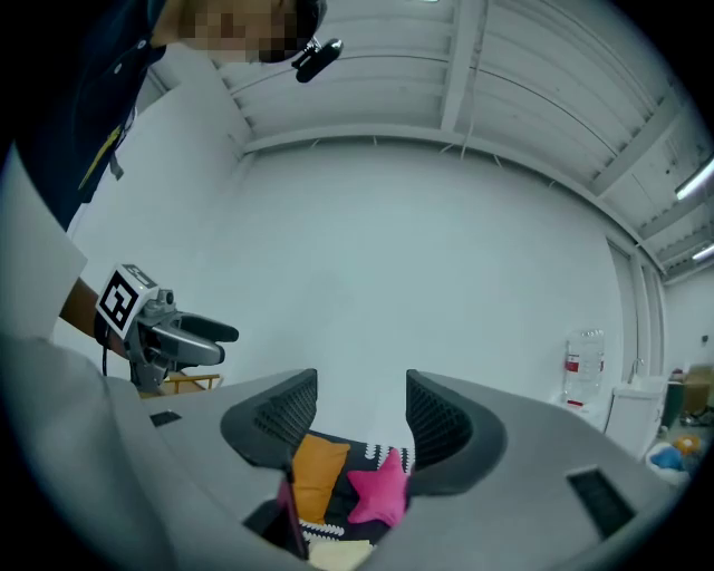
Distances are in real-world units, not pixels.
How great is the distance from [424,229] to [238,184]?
1861 millimetres

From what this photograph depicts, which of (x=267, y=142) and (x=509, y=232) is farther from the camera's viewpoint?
(x=267, y=142)

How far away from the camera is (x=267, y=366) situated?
885 mm

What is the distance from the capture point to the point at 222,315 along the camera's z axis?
1017 mm

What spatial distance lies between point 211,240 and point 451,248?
1966 millimetres

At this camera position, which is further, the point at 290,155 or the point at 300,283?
the point at 290,155

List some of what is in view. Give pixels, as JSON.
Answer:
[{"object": "shorts", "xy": [335, 552]}]

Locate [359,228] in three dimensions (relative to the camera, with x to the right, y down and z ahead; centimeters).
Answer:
(0.4, -39.6, 109.3)

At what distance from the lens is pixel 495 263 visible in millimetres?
917

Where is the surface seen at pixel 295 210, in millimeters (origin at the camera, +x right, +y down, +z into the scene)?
(-499, -602, 1206)

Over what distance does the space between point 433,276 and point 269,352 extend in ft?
3.531

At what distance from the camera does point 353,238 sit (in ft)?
3.526

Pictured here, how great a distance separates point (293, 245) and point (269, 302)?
416 millimetres

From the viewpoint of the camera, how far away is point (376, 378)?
0.814 meters

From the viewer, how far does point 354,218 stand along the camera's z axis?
1121 millimetres

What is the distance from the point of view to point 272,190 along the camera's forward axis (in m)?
1.323

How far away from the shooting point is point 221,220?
1.304 m

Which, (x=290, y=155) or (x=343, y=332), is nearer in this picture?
(x=343, y=332)
